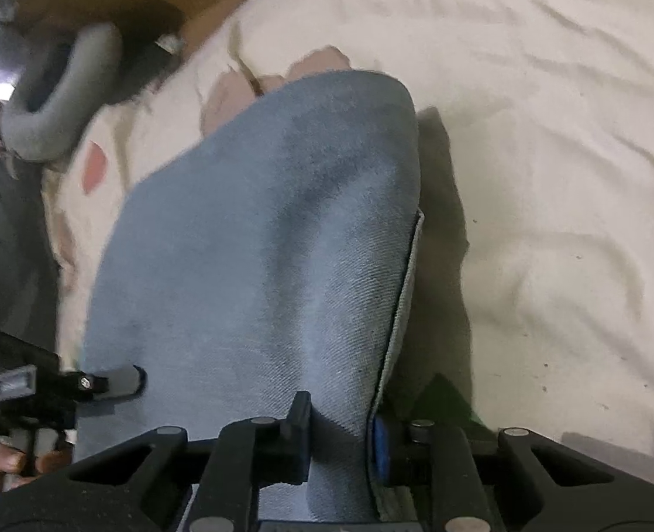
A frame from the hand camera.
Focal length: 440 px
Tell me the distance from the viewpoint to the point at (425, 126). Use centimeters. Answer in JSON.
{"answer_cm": 21.2}

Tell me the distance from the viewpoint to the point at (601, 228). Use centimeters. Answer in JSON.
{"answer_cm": 14.0}

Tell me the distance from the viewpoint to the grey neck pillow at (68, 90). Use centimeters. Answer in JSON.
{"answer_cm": 55.9}

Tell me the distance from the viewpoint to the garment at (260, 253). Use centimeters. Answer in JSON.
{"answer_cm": 18.0}

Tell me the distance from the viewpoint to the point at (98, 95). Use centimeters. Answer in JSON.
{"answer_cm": 58.0}

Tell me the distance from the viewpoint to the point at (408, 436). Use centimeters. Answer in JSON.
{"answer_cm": 9.6}

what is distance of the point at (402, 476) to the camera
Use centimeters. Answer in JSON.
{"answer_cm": 8.9}

